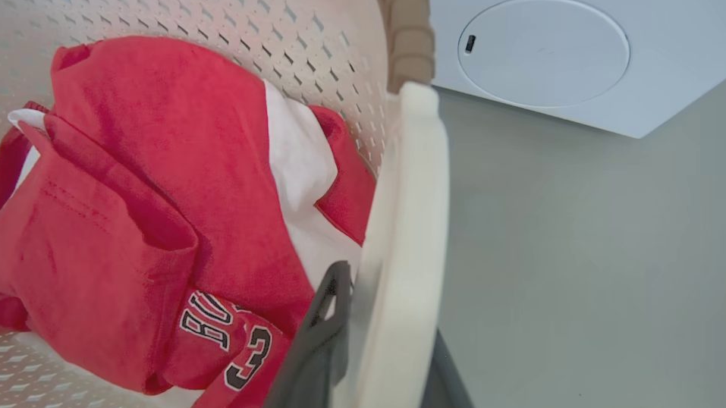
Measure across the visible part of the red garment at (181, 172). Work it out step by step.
True span ≈ 16.2 cm
Edge pixels: (84, 368), (235, 65)
Apparent span = √((235 − 84)² + (368 − 65)²) = 339 px
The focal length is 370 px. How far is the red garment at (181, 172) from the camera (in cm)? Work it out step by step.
Depth = focal length × true span ÷ apparent span = 370 × 16.2 ÷ 339 = 17.7 cm
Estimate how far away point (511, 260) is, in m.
0.294
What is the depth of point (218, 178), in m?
0.178
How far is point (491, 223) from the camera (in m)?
0.301
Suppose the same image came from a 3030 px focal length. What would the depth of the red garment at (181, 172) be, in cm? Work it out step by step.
Depth = focal length × true span ÷ apparent span = 3030 × 16.2 ÷ 339 = 144.8 cm
